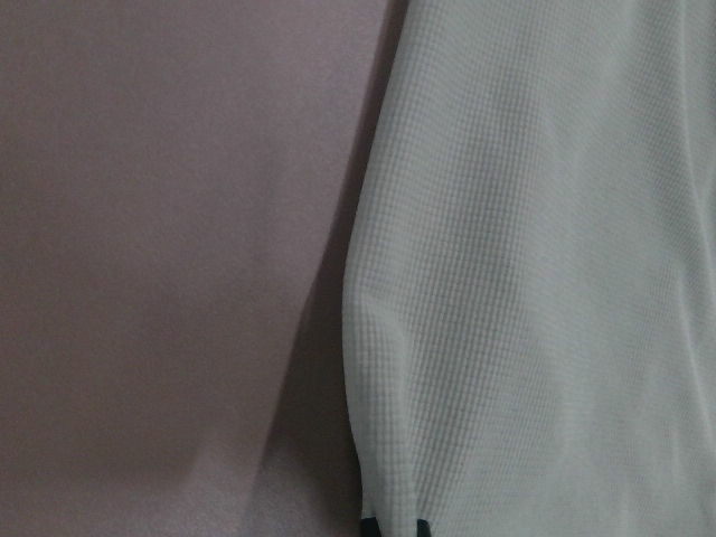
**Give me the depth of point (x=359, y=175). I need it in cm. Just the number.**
16.0

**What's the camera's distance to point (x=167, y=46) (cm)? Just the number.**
13.1

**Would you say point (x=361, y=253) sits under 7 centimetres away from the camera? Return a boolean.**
False

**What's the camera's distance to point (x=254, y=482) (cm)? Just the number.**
14.9

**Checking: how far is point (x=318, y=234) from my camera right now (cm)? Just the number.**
15.4

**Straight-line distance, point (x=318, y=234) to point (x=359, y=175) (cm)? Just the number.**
2.3

